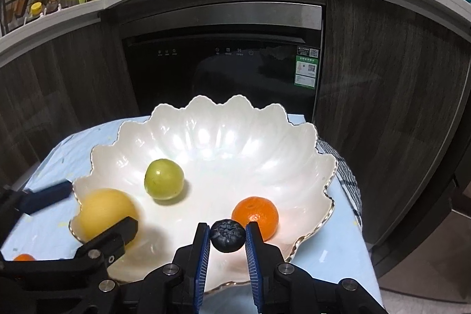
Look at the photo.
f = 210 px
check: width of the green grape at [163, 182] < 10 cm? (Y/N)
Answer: Y
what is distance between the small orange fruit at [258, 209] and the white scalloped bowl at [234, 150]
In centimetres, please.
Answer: About 13.3 cm
